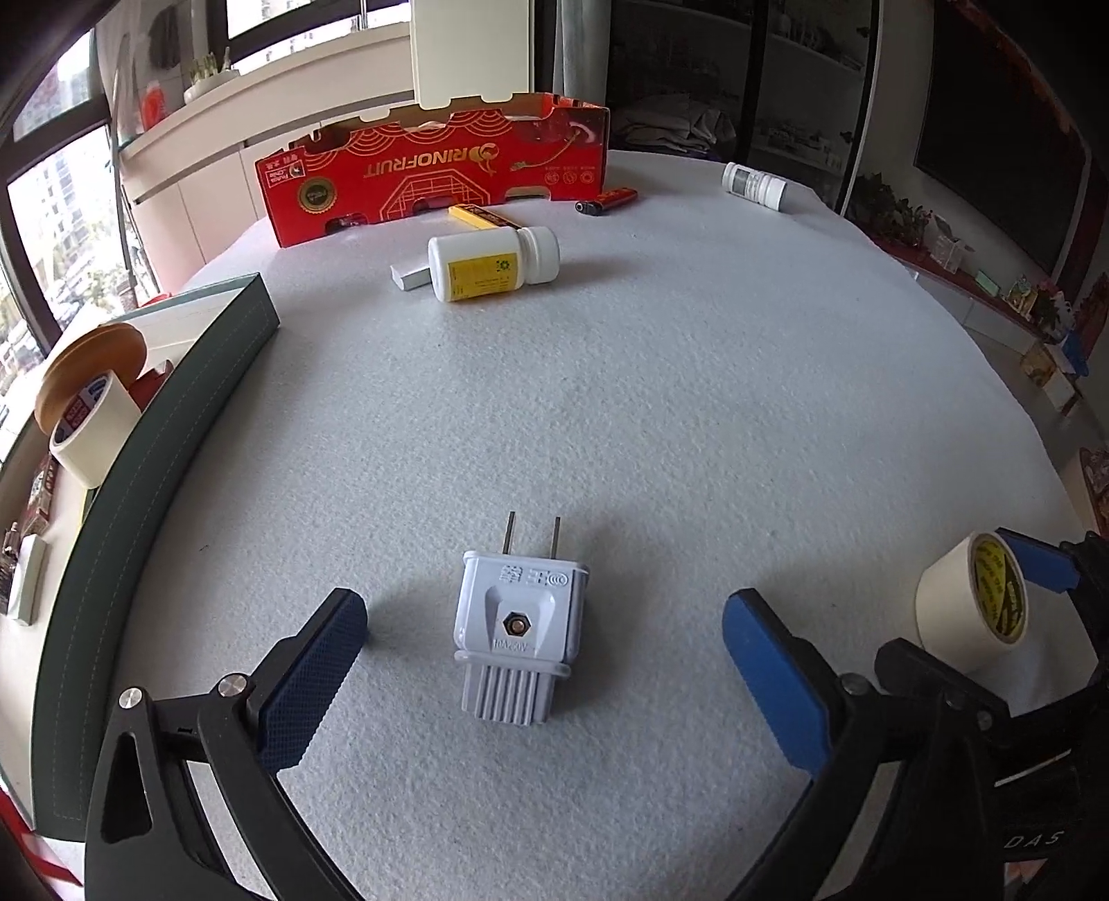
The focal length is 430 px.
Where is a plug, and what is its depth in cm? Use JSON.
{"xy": [518, 621], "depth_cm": 9.8}
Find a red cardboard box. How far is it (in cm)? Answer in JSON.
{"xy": [471, 151], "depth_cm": 26.1}
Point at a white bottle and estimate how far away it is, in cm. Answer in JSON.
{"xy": [491, 260], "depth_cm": 18.4}
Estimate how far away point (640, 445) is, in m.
0.149
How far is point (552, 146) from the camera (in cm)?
26.8
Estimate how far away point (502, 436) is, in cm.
15.1
